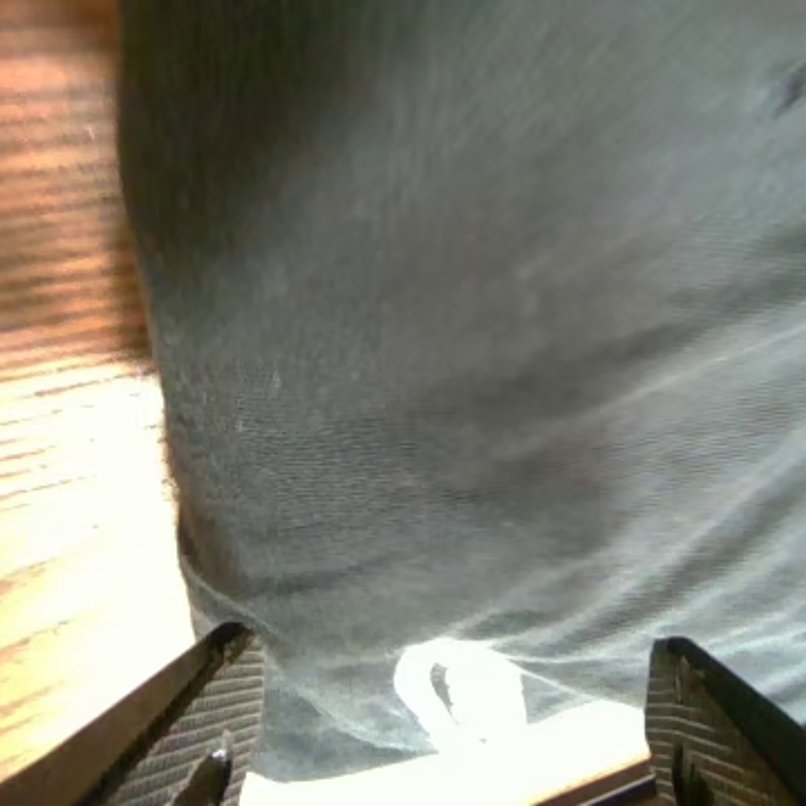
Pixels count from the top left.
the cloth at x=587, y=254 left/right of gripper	Right.
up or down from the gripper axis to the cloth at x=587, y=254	Up.
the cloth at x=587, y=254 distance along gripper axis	3.3 centimetres.
